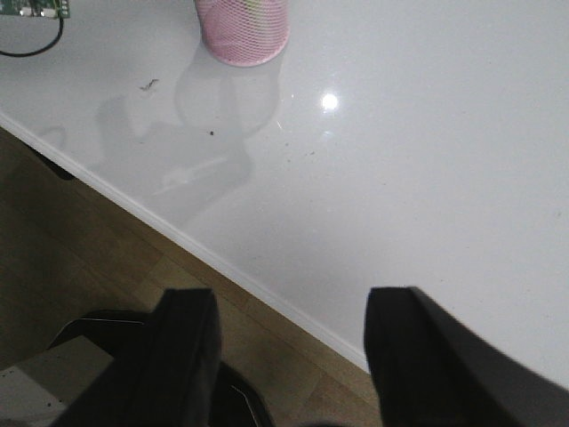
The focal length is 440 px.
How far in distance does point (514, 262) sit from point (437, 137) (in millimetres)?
116

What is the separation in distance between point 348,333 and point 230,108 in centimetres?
21.0

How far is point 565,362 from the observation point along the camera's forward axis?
1.021ft

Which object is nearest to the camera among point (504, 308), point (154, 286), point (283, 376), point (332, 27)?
point (504, 308)

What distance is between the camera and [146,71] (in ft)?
1.301

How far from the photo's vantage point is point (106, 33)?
41.1cm

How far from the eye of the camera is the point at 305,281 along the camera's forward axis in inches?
13.09

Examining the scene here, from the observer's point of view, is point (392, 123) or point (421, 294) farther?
point (392, 123)

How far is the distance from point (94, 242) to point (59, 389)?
45.6 cm

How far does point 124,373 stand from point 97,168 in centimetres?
31.5

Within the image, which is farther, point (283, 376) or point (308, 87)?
point (283, 376)

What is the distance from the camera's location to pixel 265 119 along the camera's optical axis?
1.245 feet

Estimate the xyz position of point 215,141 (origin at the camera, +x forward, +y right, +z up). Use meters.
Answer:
(0.373, -0.056, 0.052)

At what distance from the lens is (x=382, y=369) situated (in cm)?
9.8

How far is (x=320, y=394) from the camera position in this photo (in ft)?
3.338

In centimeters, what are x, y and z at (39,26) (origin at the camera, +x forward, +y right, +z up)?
(41.4, -22.7, 16.6)

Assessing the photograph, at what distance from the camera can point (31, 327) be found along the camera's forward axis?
3.641 feet

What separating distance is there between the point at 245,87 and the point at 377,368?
1.066ft

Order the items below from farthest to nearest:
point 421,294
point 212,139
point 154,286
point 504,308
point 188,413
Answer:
point 154,286 > point 212,139 > point 504,308 > point 421,294 > point 188,413

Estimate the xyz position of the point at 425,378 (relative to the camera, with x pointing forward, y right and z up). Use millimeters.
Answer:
(84, 27, -33)

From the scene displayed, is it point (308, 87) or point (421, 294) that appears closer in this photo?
point (421, 294)

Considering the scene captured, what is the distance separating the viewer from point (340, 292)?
33.0cm

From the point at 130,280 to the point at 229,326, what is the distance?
0.295 metres
